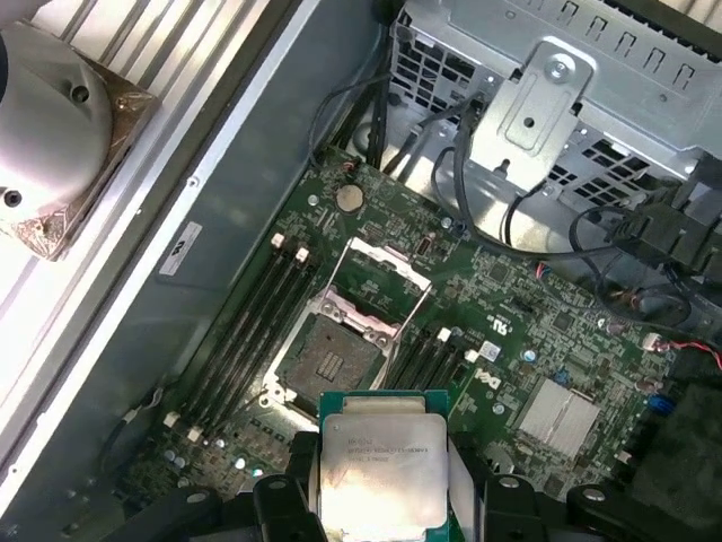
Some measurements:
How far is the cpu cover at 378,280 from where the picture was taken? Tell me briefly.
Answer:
Maybe 13.1 in.
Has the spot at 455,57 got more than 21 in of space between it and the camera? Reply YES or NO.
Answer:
NO
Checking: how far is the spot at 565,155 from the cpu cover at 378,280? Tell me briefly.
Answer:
About 6.1 in.
